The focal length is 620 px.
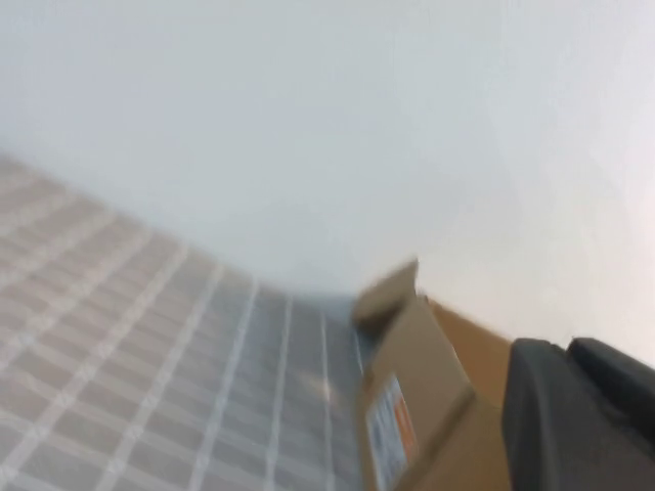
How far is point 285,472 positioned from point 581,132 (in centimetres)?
51.8

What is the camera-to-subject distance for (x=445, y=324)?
1.990 ft

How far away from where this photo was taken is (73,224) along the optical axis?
66.6 cm

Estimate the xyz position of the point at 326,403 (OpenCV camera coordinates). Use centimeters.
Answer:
(0.3, 13.4, 57.8)

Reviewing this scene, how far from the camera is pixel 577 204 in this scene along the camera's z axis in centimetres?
74.9

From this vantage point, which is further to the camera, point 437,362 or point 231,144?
point 231,144

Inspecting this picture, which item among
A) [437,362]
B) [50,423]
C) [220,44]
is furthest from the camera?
[220,44]

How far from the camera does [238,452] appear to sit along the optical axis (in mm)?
441

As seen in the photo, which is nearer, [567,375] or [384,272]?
[567,375]

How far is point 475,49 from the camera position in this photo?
0.69 m

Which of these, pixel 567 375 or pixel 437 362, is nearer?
pixel 567 375

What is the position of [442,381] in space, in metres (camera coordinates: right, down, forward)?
(0.085, 0.087, 0.444)

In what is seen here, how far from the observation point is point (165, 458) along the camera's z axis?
396mm

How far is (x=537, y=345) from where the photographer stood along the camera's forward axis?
0.11 meters

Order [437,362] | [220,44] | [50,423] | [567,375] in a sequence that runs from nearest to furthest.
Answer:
[567,375] → [50,423] → [437,362] → [220,44]

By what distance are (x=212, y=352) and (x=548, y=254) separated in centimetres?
44.4

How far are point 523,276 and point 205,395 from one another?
1.516 feet

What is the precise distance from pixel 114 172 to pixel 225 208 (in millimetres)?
134

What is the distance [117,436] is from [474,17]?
0.55 m

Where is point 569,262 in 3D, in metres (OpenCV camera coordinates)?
(0.305, 0.004, 0.776)

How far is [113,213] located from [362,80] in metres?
0.33

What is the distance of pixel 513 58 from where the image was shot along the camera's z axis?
0.69 meters

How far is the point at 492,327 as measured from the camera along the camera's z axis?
0.81 metres
